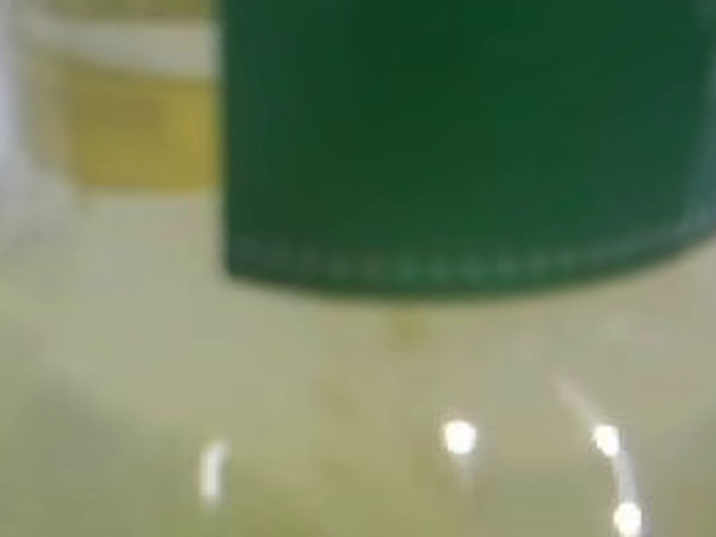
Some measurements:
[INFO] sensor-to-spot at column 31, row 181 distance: 0.298 meters.
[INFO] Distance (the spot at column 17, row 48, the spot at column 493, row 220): 0.122 meters.
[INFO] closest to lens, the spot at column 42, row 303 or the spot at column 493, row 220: The spot at column 42, row 303.
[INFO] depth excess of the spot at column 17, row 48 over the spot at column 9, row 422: 0.052 meters.
